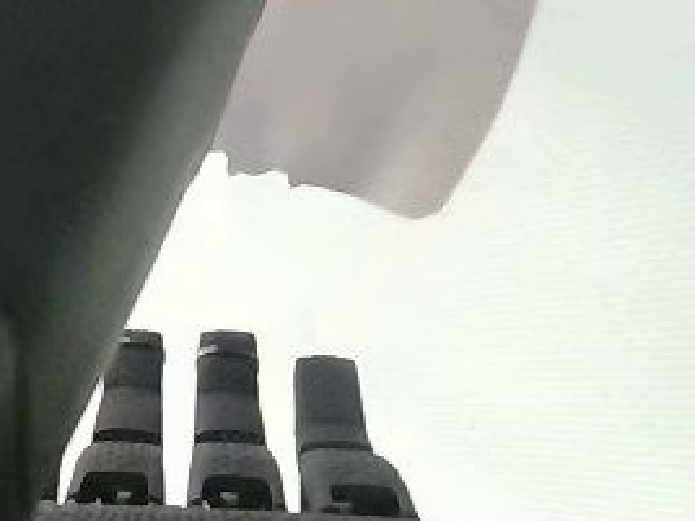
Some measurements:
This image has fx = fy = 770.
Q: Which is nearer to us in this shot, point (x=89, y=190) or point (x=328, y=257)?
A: point (x=89, y=190)
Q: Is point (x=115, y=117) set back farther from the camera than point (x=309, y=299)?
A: no
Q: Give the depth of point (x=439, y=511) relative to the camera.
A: 31.5 centimetres
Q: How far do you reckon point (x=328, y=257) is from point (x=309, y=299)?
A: 1.9 centimetres
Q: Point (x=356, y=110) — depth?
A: 33.3 centimetres
